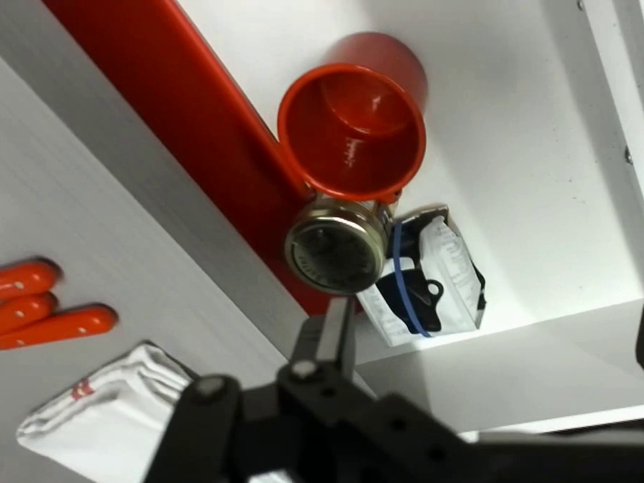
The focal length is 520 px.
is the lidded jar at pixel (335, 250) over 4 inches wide no
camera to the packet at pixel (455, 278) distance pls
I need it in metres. 0.416 metres
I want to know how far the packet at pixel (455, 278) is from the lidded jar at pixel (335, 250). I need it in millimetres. 104 millimetres
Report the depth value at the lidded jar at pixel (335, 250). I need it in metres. 0.370 metres
